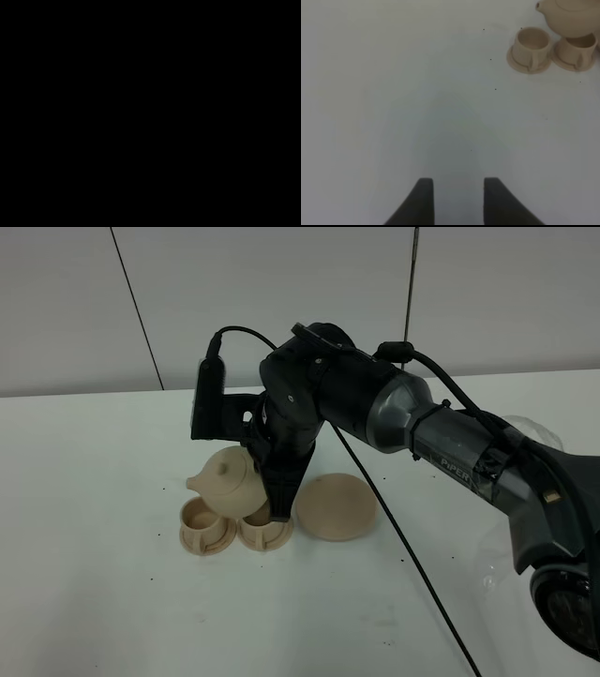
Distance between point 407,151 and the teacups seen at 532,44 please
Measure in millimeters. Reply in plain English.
Measured point to point, point 407,151 and the teacups seen at 532,44 are 216 mm apart.

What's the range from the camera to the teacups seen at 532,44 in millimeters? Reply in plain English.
From the viewpoint of this photo, the teacups seen at 532,44 is 315 mm away.

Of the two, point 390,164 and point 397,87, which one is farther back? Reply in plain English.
Between point 390,164 and point 397,87, the object deeper in the scene is point 397,87.

